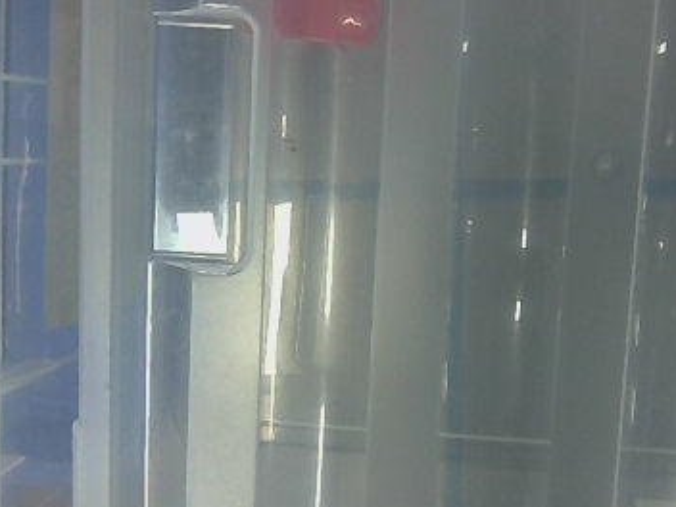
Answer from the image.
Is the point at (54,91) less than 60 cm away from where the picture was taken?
Yes.
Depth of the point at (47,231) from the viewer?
Approximately 33.1 cm.
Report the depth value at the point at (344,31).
Approximately 41.9 cm.
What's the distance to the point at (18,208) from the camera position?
Approximately 31.5 cm.
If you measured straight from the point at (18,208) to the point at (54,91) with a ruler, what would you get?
Approximately 4.5 cm.
